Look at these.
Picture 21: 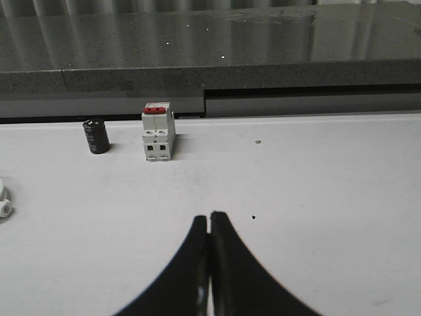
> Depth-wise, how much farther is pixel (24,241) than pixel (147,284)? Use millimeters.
53 millimeters
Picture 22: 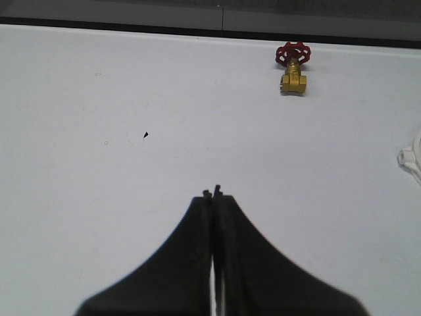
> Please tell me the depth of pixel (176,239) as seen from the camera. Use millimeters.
89 millimeters
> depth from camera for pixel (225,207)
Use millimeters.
111 millimeters
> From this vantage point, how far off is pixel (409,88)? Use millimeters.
485 millimeters
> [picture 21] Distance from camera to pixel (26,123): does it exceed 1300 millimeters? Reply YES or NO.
NO
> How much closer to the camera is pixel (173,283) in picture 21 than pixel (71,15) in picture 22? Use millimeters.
509 millimeters
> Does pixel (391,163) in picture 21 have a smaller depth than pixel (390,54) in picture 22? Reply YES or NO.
YES
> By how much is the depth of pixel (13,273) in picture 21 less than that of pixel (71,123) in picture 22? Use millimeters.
137 millimeters
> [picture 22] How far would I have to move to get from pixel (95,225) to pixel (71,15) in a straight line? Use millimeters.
411 millimeters
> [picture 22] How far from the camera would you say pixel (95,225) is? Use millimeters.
352 millimeters
